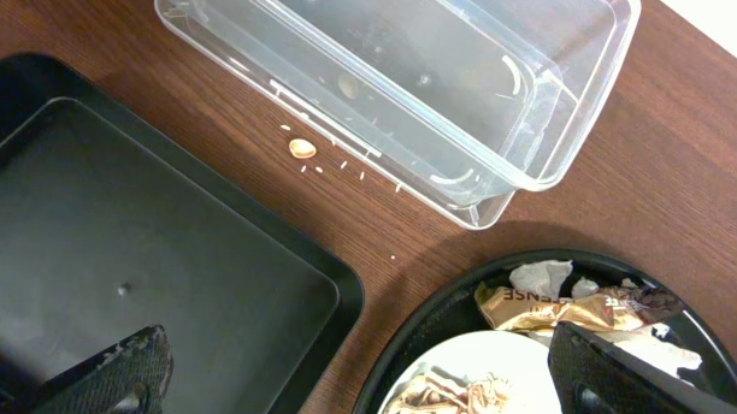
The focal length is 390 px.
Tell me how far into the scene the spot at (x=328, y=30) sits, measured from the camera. 33.6 cm
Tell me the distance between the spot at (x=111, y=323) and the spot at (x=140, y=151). 11.9 cm
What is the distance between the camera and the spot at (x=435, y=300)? 28.4 cm
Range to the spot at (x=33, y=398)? 6.1 cm
